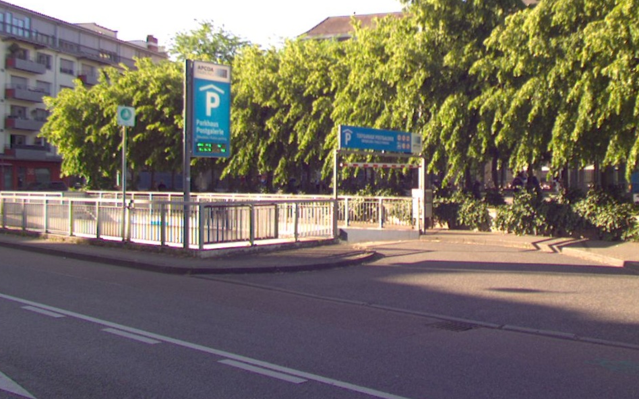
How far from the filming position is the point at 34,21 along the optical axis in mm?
69166

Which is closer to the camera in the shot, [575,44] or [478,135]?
[575,44]

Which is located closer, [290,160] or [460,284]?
[460,284]

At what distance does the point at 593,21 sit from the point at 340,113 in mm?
10590

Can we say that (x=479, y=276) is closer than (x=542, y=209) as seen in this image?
Yes

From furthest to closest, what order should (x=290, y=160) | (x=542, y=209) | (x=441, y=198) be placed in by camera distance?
(x=290, y=160) > (x=441, y=198) > (x=542, y=209)

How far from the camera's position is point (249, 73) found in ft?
101

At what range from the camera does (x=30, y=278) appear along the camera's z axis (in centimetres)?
1160

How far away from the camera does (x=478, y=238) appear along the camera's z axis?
17.9 meters

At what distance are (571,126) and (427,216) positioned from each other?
626 centimetres

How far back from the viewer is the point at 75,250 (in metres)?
15.8

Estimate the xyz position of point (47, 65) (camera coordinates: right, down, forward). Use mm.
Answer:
(-28306, -13738, 71685)

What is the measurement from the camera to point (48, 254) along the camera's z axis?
1585 cm

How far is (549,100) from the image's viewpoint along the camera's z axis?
53.7 feet

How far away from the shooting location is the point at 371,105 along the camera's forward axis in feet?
76.4

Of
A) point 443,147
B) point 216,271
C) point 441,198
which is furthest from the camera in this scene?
point 441,198

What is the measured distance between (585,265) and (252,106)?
63.5ft

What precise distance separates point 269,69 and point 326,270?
18.9 m

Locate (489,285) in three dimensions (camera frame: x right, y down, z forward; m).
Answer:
(2.66, 1.31, 10.45)

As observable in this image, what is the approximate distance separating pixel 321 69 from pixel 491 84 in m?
9.69

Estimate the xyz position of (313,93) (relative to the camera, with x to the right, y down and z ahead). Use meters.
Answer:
(-0.21, -4.08, 26.49)

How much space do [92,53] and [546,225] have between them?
69980 mm

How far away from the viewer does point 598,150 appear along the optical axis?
15.8 m
